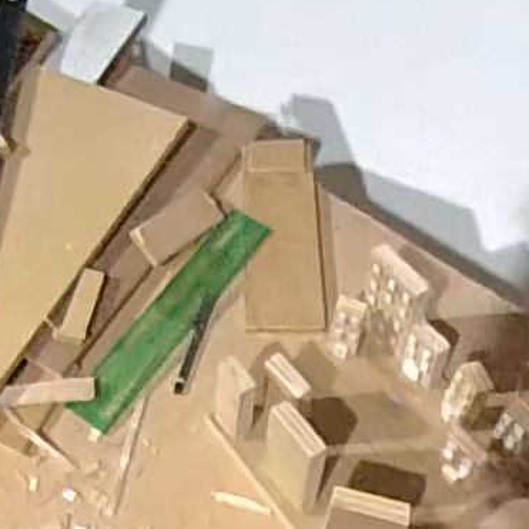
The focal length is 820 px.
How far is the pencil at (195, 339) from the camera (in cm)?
74.8
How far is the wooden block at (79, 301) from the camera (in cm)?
73.8
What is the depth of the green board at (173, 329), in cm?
76.2
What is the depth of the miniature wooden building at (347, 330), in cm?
69.8
